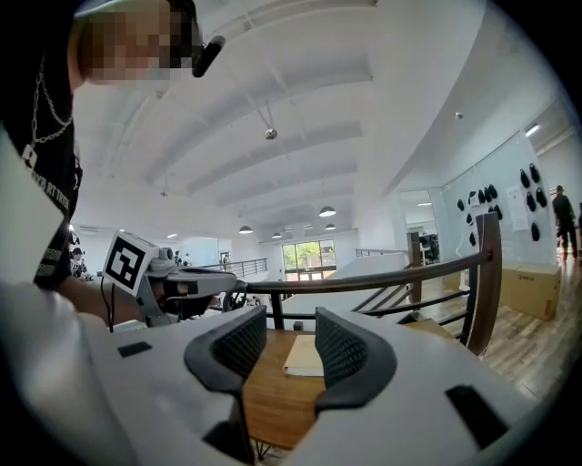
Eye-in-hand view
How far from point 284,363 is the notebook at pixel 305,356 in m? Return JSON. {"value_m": 0.10}
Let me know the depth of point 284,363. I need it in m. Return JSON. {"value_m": 0.45}
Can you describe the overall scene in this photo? A gripper with two black jaws points toward a wooden surface with a pale, book-like item on it, beside a railing in a bright indoor space with a white ceiling. A person in dark clothing is close by on the left, next to a device. In the background on the right, dark items hang on a wall above a brown box, and another person stands farther away.
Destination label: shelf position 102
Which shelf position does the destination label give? Shelf position 102
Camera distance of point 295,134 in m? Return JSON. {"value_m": 2.58}
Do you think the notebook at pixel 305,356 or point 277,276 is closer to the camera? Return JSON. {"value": "notebook at pixel 305,356"}
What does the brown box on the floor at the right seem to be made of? Cardboard
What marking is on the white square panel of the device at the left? It has a black-and-white square marker pattern, like a simple pixel code.
